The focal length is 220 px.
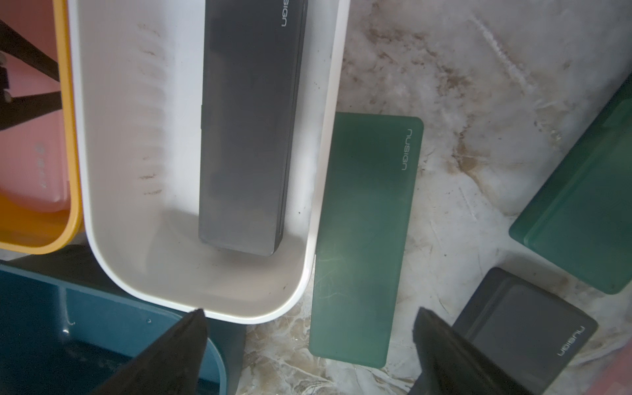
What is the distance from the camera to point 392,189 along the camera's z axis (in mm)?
164

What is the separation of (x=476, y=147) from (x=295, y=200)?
0.15 metres

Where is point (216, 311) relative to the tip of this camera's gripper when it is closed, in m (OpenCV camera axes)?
(-0.068, 0.025, 0.060)

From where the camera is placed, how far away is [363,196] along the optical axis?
16.8cm

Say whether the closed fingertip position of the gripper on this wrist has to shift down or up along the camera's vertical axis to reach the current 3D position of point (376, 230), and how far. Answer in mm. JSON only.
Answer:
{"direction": "up", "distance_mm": 26}

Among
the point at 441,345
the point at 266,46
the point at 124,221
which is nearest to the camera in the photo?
the point at 441,345

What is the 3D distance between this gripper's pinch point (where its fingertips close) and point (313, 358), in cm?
17.3

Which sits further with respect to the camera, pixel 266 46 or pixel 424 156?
pixel 424 156

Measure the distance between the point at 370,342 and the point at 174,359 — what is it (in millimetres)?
164

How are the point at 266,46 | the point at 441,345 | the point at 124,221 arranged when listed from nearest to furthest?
1. the point at 441,345
2. the point at 266,46
3. the point at 124,221

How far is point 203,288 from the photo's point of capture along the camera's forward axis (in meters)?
0.17

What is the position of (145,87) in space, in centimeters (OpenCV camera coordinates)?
(-13.4, -8.2, 17.9)

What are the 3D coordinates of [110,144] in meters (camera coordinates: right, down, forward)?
(-0.146, -0.035, 0.160)

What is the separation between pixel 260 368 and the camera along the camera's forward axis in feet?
0.79

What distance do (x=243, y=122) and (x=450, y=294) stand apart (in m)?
0.23

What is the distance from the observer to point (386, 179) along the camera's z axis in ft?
0.54

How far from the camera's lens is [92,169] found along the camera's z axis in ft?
0.50

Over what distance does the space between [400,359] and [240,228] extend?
0.645 feet

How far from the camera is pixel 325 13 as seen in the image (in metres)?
0.17

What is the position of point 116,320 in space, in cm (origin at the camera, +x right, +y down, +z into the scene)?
(-22.4, 13.3, 25.3)

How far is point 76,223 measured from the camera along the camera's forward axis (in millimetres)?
157

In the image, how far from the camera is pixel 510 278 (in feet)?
0.57

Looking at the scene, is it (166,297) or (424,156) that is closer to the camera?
(166,297)

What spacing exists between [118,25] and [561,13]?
308 mm

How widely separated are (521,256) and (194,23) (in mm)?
329

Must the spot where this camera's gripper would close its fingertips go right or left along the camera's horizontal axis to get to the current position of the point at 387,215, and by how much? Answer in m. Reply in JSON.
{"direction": "right", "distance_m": 0.057}
